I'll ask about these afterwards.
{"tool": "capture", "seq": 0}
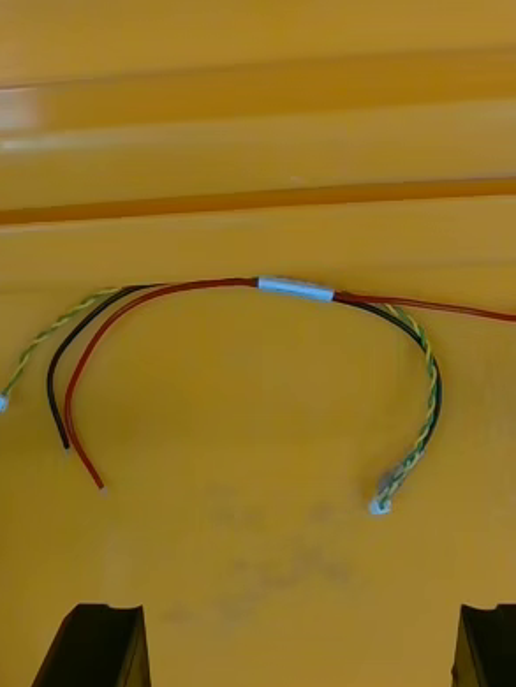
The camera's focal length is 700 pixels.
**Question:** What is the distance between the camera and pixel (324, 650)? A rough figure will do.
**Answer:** About 284mm

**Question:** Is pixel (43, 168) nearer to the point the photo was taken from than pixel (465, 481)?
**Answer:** Yes

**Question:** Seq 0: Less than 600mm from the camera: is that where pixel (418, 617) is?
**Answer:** Yes

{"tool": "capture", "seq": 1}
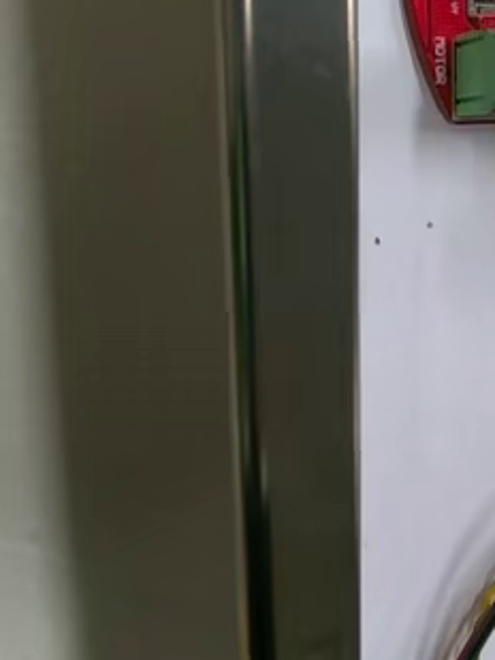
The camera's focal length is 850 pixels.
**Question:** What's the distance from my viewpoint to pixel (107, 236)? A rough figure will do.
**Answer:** About 107mm

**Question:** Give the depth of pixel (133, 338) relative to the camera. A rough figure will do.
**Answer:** About 111mm

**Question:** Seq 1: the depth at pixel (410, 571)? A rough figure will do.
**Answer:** About 138mm

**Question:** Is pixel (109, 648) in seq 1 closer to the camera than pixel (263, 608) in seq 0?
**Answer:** Yes

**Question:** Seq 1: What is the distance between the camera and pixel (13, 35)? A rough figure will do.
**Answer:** About 98mm

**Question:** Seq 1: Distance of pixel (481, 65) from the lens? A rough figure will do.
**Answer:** About 115mm

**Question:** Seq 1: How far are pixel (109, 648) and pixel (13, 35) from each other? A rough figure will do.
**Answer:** About 80mm

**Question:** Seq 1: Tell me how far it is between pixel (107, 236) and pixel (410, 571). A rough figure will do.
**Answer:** About 75mm

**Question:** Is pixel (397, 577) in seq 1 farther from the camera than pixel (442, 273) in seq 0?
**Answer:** No

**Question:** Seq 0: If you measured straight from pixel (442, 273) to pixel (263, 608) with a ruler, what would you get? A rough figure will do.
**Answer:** About 149mm

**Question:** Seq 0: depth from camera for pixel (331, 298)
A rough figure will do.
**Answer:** About 213mm

